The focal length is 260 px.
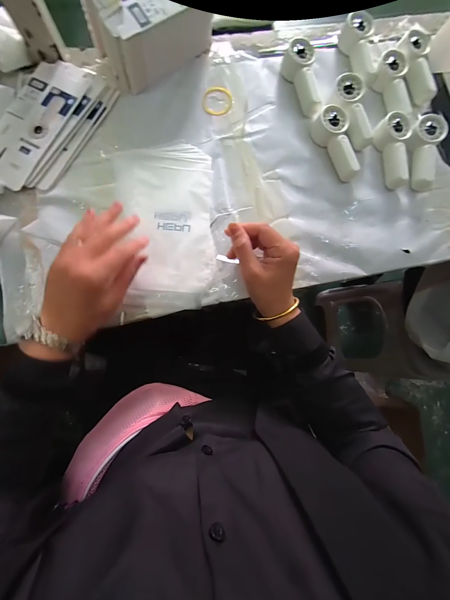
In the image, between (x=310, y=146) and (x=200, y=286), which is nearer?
(x=200, y=286)

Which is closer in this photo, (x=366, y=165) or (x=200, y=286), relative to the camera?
(x=200, y=286)

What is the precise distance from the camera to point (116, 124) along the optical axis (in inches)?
15.87

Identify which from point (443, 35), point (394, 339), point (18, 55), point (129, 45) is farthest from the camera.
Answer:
point (394, 339)

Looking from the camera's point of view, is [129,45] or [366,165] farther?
[366,165]

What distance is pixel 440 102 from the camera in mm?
467

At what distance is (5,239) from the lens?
1.202ft

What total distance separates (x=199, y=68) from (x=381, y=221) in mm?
384

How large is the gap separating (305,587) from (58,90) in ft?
1.971

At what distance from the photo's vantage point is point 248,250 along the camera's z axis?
1.024 feet

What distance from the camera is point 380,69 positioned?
0.426 meters

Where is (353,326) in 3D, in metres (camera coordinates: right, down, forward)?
(0.554, 0.115, 1.137)

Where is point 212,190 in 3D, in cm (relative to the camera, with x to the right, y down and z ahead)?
(-1.8, -16.5, 39.7)

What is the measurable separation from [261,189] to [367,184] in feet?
0.567

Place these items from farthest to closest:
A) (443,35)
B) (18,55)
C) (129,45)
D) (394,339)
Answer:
(394,339)
(443,35)
(18,55)
(129,45)

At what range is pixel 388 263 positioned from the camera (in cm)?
40.1

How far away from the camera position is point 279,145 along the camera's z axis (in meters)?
0.417

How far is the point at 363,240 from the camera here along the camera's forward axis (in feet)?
1.325

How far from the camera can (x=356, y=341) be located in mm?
1132

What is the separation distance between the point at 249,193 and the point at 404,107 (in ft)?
0.946

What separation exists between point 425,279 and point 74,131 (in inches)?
29.29

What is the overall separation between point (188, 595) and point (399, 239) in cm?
46.6

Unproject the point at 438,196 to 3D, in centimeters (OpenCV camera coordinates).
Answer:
(34.9, -16.9, 43.2)
